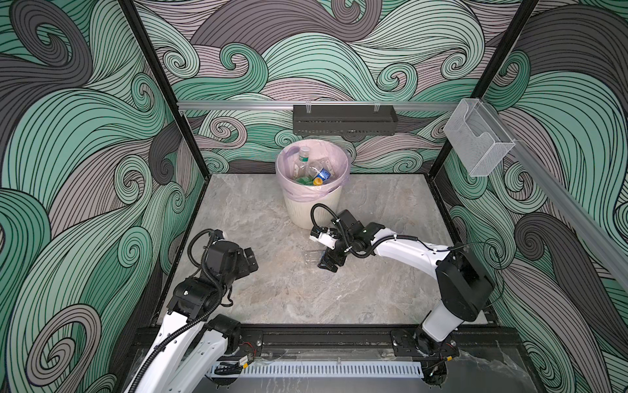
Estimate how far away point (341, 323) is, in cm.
79.8
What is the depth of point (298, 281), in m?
0.883
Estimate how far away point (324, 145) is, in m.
0.953
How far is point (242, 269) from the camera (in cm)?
65.1
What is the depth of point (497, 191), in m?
0.856
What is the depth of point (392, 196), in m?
1.145
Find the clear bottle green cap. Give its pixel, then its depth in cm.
(302, 170), 97.1 cm
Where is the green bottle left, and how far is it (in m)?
(306, 180), 0.921 m
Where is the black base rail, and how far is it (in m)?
(261, 342), 0.748 m
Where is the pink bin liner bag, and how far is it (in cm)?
(288, 154), 94.1 cm
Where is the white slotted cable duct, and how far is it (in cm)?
(404, 369), 71.0 cm
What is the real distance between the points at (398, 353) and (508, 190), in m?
0.651
